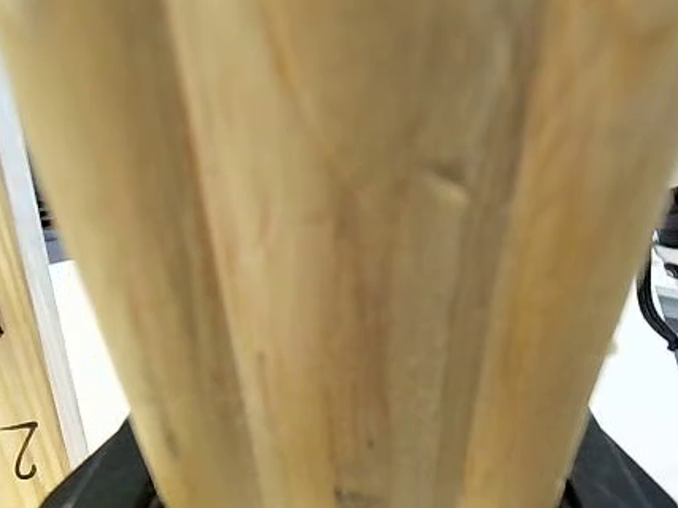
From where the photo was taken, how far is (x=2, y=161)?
185 mm

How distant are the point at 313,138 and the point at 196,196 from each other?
0.51 inches

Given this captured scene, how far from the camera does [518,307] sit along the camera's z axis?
49 mm

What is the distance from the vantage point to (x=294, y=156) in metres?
0.05

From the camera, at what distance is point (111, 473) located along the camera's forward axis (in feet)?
0.21

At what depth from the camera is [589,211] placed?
4.5 cm

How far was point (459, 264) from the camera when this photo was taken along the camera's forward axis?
0.157 ft

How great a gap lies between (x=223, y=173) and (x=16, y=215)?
18.0 cm

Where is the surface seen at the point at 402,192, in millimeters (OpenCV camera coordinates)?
(6, -6, 47)

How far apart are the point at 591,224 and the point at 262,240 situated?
3.2 cm

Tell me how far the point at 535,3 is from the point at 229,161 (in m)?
0.03

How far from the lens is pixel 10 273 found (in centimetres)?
19.8

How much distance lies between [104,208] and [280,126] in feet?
0.06

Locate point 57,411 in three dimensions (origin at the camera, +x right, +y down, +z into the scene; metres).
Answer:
(-0.125, 0.071, 0.219)

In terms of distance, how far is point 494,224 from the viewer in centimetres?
4.7

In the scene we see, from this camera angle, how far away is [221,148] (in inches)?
1.85

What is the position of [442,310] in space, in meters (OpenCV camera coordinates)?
(0.011, 0.006, 0.049)

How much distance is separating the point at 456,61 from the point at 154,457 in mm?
55
